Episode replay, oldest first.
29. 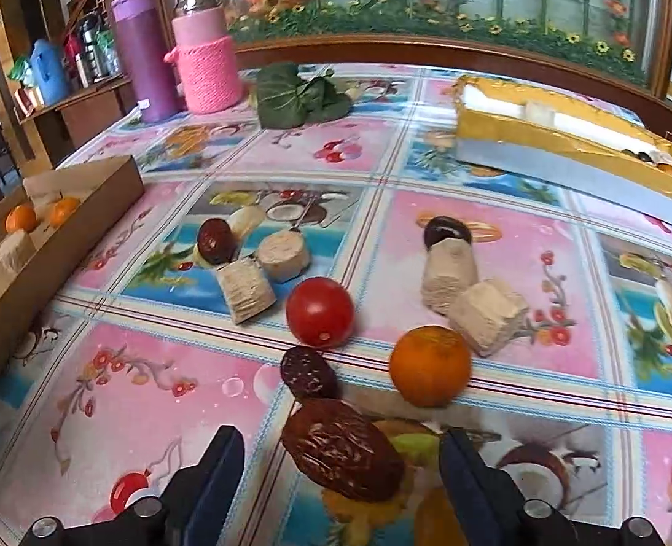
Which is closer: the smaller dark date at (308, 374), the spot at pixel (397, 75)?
The smaller dark date at (308, 374).
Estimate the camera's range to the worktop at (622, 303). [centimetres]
17.3 centimeters.
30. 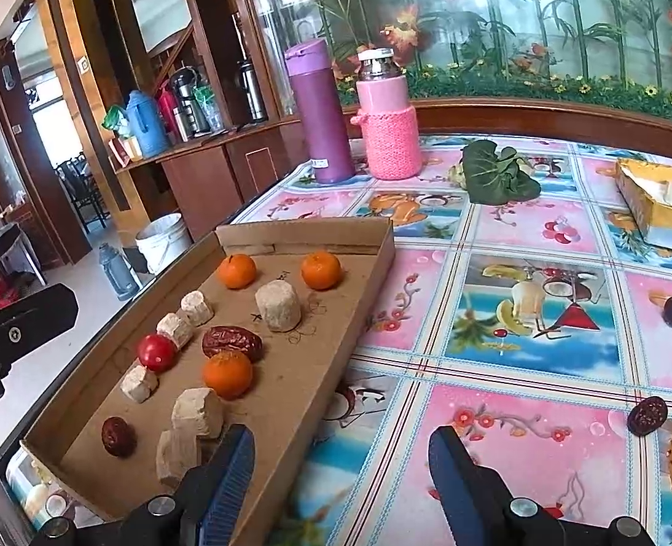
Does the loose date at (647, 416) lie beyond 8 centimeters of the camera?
Yes.
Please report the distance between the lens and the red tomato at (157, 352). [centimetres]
26.3 centimeters.
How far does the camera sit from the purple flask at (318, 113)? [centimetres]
51.0 centimeters.
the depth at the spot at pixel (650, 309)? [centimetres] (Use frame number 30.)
22.0 centimeters.
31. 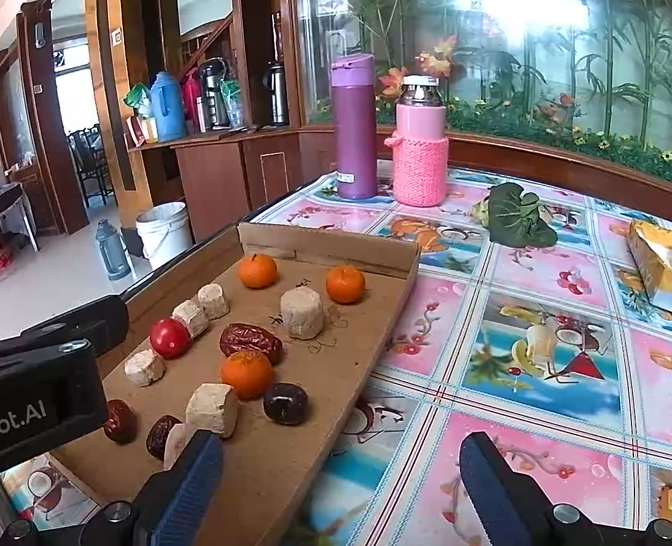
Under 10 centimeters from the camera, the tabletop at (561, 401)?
No.
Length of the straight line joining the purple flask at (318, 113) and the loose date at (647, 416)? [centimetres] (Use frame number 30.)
51.4 centimeters.
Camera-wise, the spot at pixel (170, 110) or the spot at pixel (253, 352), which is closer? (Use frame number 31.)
The spot at pixel (253, 352).
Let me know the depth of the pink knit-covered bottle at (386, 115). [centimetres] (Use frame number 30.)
46.4 centimeters.
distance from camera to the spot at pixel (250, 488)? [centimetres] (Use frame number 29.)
11.9 centimeters.
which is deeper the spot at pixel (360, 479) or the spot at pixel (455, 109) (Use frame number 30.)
The spot at pixel (455, 109).
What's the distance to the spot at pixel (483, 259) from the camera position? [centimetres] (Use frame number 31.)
38.7 centimeters.
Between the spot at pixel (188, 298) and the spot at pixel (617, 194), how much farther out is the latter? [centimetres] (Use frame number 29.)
4.7 centimeters.
